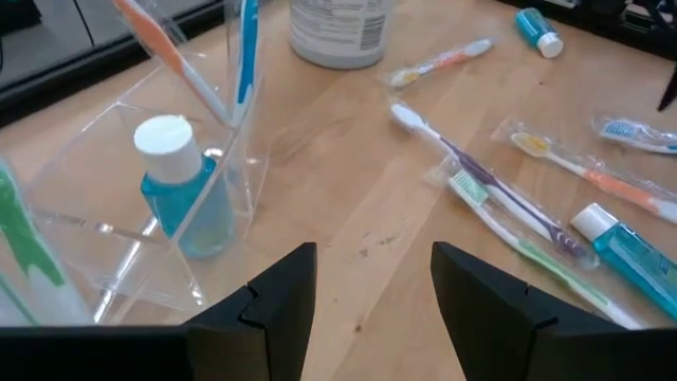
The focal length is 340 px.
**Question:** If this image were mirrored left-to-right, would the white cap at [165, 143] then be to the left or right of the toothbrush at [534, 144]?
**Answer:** Right

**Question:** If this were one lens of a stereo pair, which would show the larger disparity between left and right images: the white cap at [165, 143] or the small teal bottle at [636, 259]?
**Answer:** The white cap

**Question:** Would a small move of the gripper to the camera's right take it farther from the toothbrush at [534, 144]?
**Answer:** No

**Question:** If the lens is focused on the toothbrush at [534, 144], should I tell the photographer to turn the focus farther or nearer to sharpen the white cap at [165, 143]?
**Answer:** Nearer

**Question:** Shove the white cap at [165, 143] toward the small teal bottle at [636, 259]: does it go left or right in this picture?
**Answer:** Right

